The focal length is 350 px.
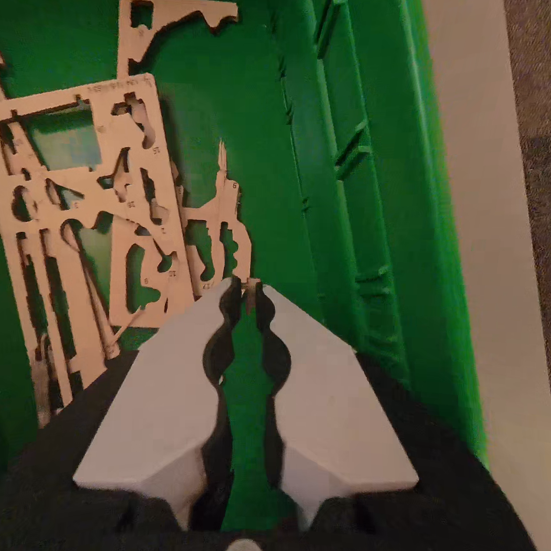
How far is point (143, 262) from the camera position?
7.05 inches

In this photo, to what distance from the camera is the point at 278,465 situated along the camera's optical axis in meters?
0.07

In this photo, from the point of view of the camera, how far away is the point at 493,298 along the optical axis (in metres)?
0.20

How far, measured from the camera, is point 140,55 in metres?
0.19

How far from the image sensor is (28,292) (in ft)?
0.56

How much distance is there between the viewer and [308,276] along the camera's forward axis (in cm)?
19.2

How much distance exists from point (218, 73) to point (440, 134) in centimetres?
14.2

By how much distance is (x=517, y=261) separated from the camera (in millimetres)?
206

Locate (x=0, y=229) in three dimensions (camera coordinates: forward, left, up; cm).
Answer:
(17.1, 13.9, 2.1)

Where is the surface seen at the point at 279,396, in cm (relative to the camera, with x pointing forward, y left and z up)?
(7.8, -0.1, -2.9)

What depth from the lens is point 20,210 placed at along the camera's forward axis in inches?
7.05

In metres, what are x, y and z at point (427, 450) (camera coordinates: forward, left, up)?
(0.068, -0.030, -0.035)

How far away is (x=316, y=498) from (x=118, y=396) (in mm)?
48

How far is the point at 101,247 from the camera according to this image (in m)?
0.18
